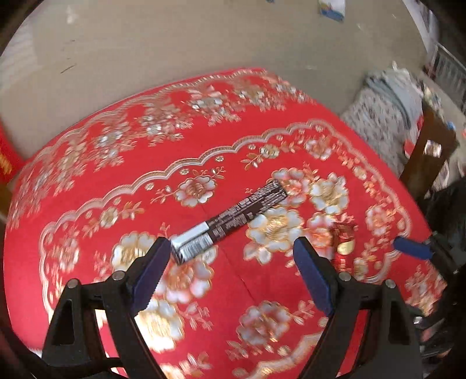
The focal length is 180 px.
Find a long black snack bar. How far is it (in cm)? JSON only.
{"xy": [188, 245], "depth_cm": 16.7}
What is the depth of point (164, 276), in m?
0.157
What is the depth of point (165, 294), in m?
0.147
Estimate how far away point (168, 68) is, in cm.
36.7
